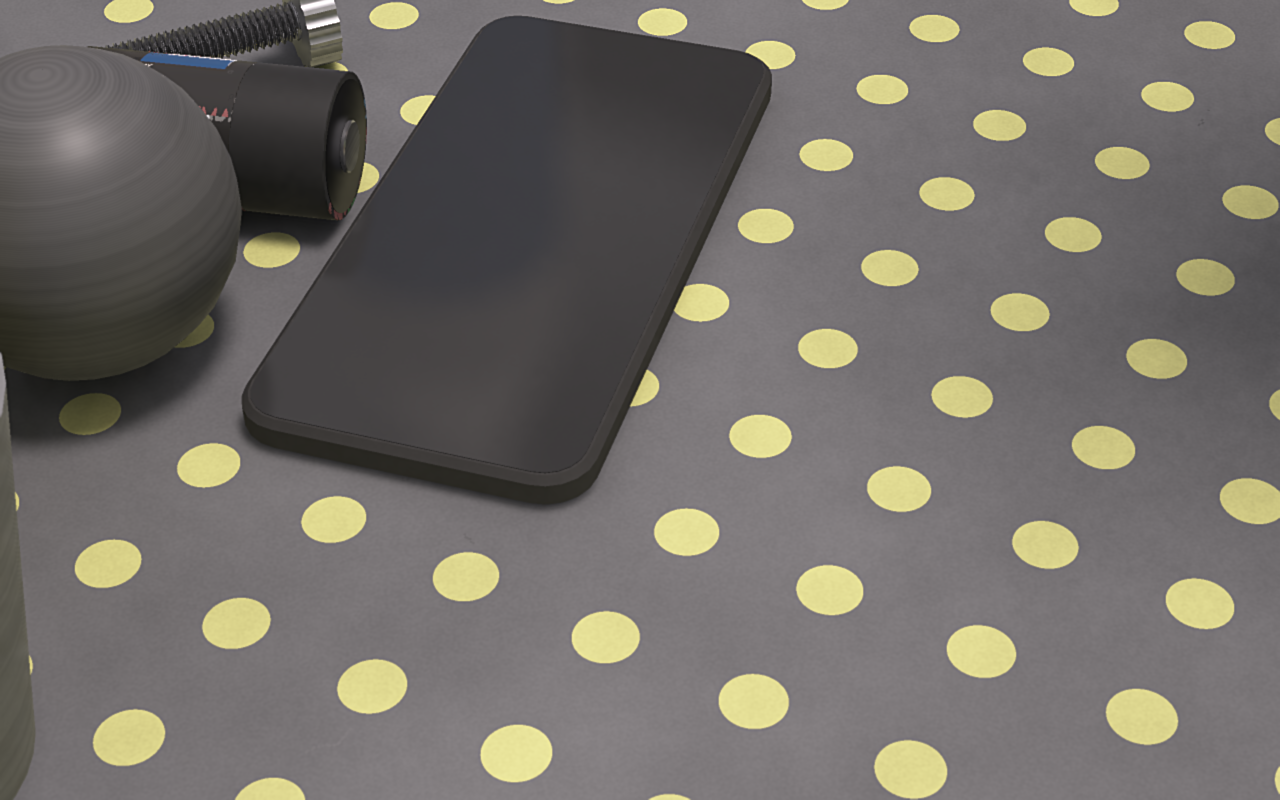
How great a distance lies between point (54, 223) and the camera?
0.401 m

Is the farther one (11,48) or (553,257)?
(11,48)

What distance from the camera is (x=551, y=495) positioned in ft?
1.363

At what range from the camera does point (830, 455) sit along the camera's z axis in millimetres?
428

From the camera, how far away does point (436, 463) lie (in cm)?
41.8

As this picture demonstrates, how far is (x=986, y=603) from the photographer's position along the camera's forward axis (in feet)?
1.309

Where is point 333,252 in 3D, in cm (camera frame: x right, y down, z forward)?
(-6.6, -3.2, 46.6)

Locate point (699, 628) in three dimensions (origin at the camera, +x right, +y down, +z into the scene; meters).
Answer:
(0.011, 0.042, 0.395)

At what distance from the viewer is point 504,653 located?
1.284 ft

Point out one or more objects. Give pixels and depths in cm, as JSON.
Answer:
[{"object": "bolt", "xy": [256, 32], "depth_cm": 51.8}, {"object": "ball", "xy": [106, 213], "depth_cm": 40.3}]

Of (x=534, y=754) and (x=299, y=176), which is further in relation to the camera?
(x=299, y=176)

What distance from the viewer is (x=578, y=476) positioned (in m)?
0.415

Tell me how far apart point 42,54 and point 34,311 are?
0.168 feet

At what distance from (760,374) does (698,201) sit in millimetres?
50

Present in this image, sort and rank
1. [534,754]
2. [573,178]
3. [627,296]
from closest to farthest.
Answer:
[534,754]
[627,296]
[573,178]

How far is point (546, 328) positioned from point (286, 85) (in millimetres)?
81

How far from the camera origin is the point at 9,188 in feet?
1.313

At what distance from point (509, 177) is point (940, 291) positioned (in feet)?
0.325
